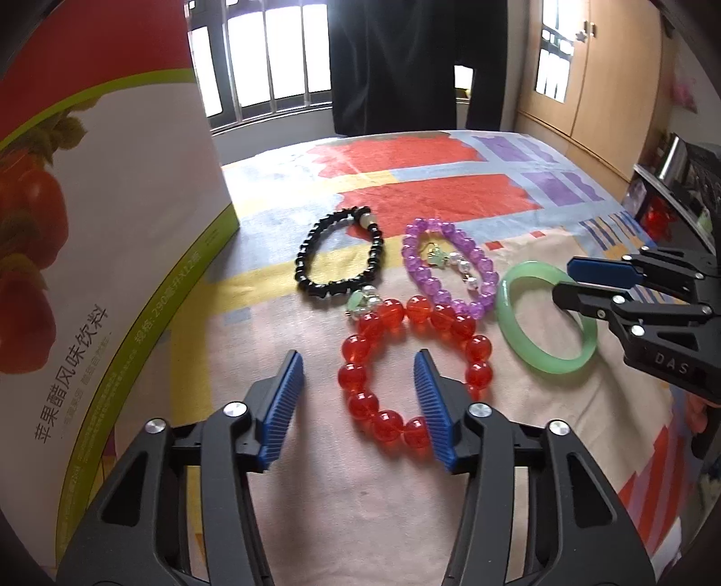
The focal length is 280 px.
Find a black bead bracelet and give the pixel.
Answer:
[338,261]

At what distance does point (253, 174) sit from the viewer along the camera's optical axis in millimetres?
237

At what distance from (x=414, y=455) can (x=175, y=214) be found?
169 mm

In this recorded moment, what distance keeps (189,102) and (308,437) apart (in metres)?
0.178

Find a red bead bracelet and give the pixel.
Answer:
(396,356)

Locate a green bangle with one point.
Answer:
[548, 324]

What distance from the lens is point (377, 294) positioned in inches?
5.85

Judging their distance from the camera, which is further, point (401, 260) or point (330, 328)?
point (401, 260)

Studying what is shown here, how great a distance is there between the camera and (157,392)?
0.376 feet

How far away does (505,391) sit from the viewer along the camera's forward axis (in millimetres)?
115

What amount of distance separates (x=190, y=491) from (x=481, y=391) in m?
0.145

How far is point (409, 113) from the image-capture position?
547 millimetres

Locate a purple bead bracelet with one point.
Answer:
(450, 266)

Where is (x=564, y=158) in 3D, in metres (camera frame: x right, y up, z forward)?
(0.318, 0.208, 0.296)

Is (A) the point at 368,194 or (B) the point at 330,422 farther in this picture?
(A) the point at 368,194

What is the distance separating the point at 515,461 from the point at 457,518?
4.7 cm

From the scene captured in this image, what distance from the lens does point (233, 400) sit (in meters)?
0.115

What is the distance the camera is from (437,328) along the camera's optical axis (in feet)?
0.443

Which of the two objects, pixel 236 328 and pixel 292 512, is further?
pixel 236 328

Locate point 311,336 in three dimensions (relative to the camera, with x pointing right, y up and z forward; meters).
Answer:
(-0.022, -0.021, 0.136)

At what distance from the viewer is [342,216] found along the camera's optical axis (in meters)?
0.185
